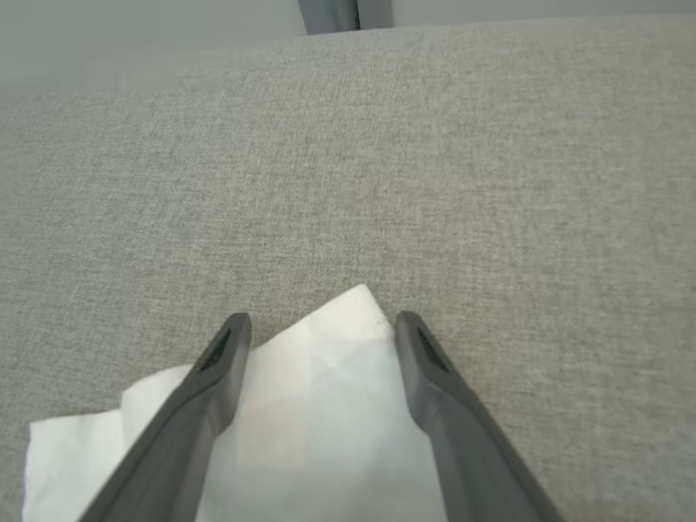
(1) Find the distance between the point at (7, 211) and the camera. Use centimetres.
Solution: Approximately 14.7 centimetres
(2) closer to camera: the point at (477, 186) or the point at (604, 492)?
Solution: The point at (604, 492)
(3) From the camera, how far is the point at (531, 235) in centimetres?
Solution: Approximately 10.6 centimetres
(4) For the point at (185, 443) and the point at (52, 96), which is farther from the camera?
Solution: The point at (52, 96)
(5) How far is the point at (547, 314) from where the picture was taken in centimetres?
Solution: Approximately 9.6 centimetres
